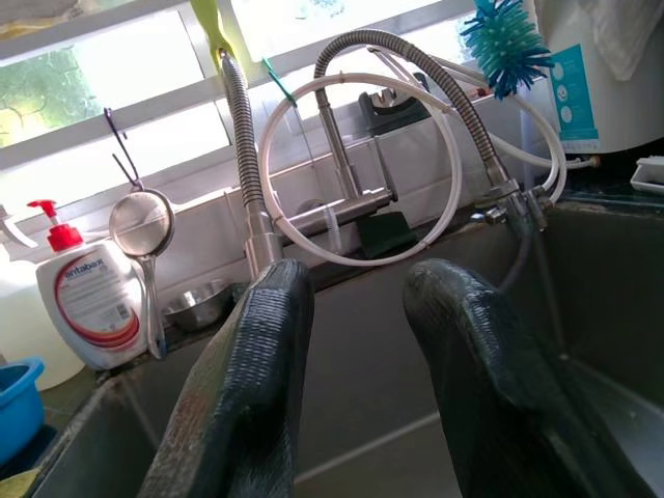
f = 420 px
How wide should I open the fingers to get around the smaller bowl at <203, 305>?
0.076 meters or so.

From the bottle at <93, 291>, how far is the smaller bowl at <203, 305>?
About 0.112 meters apart.

